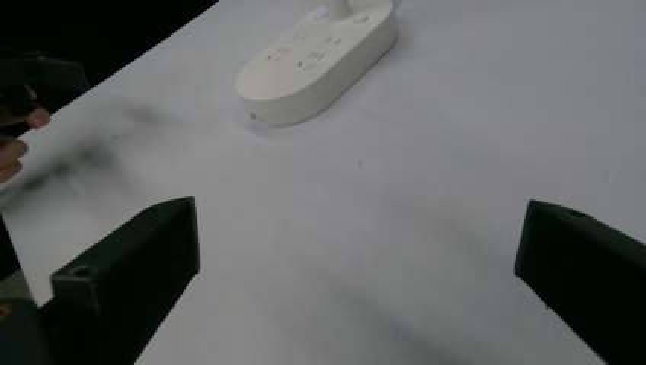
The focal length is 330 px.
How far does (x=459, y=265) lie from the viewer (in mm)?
166

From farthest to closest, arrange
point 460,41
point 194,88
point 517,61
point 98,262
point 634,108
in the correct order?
point 194,88
point 460,41
point 517,61
point 634,108
point 98,262

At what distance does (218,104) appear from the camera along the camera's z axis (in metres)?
0.350

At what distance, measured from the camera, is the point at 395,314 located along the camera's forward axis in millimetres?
161

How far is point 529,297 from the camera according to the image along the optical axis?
147 millimetres

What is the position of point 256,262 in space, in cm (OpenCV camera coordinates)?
(-4.1, 5.0, 20.6)

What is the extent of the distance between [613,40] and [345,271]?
0.245 metres

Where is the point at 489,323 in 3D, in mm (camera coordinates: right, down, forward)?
(74, 63, 146)

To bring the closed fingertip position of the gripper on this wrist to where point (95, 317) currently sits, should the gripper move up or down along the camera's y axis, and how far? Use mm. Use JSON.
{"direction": "down", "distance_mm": 17}

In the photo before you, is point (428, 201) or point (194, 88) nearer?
point (428, 201)

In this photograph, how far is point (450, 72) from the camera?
26.5 centimetres

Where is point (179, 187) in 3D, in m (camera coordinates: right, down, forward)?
(-0.122, 0.005, 0.280)

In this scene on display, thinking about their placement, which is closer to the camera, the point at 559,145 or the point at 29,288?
the point at 559,145

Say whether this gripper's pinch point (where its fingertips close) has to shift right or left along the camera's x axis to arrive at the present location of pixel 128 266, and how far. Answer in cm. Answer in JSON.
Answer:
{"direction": "left", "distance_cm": 4.7}

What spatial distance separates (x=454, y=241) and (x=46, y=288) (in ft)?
0.966

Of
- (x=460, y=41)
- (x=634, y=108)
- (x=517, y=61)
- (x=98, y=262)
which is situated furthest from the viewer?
(x=460, y=41)

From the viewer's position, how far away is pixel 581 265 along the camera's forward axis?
0.236ft

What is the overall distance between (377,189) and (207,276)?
122mm

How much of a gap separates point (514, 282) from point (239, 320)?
0.468 ft

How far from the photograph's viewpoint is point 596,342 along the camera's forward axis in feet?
0.230

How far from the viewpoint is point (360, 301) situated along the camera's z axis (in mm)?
170

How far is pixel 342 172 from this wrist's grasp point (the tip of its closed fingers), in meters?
0.121

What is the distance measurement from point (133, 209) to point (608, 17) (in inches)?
15.91

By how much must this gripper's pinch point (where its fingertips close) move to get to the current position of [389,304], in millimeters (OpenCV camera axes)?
(24, 55, 52)

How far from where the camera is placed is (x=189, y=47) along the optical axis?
19.23 inches

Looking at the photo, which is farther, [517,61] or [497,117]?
[517,61]

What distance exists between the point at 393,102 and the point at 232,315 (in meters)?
0.191
